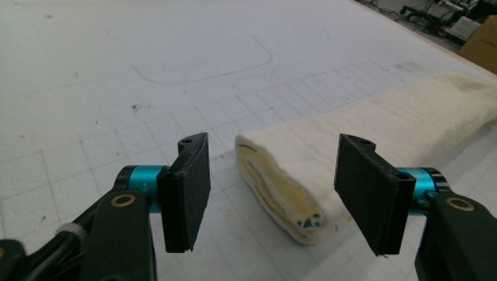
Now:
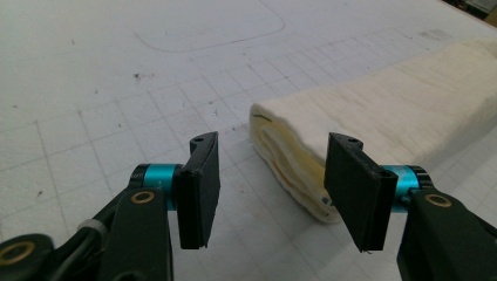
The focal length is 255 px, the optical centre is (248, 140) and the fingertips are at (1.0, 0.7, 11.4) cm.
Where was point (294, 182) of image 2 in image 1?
[275, 206]
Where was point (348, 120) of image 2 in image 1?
[323, 148]
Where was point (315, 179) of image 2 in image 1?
[291, 204]
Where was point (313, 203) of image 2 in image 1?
[292, 226]
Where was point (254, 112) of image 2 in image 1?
[239, 142]
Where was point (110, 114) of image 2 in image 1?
[109, 143]
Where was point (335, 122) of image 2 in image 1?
[311, 150]
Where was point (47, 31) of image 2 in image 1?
[53, 64]
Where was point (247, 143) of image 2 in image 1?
[234, 170]
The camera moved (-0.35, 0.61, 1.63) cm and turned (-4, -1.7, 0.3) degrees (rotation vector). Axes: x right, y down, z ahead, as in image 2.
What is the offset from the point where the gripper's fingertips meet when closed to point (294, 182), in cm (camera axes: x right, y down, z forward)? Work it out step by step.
Match in image 1: (275, 206)
Lens distortion: small
With the camera's turn undone = (275, 206) rotated by (4, 1.7, -0.3) degrees = (282, 187)
Shift in x = 282 - 294 = -12 px
Pixels from centre = 282 - 248 = 34 px
Depth = (focal length * move right - pixels from centre * move ahead) / shift = (255 * (-0.35) - 34 * 1.63) / (-12) = (-89.25 - 55.42) / (-12) = -144.67 / (-12) = 12.1 cm
Right of the camera = (x - centre x) * depth / focal length = (294 - 248) * 12.1 / 255 = 2.2 cm
Down from the camera = (y - centre y) * depth / focal length = (182 - 140) * 12.1 / 255 = 2.0 cm
From the fingertips = (right, down, depth) - fingertips = (2.2, 2.0, 12.1) - (1.0, 0.7, 11.4) = (1.2, 1.3, 0.7) cm
Is that point where the fingertips would close? maybe
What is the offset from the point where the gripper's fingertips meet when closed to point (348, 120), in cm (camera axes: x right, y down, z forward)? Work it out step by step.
Match in image 1: (323, 148)
Lens distortion: small
With the camera's turn undone = (323, 148) rotated by (4, 1.7, -0.3) degrees = (331, 130)
Shift in x = 331 - 348 = -17 px
Pixels from centre = 331 - 248 = 83 px
Depth = (focal length * move right - pixels from centre * move ahead) / shift = (255 * (-0.35) - 83 * 1.63) / (-17) = (-89.25 - 135.29) / (-17) = -224.54 / (-17) = 13.2 cm
Right of the camera = (x - centre x) * depth / focal length = (348 - 248) * 13.2 / 255 = 5.2 cm
Down from the camera = (y - centre y) * depth / focal length = (120 - 140) * 13.2 / 255 = -1.0 cm
From the fingertips = (right, down, depth) - fingertips = (5.2, -1.0, 13.2) - (1.0, 0.7, 11.4) = (4.2, -1.7, 1.8) cm
Is that point where the fingertips would close? no
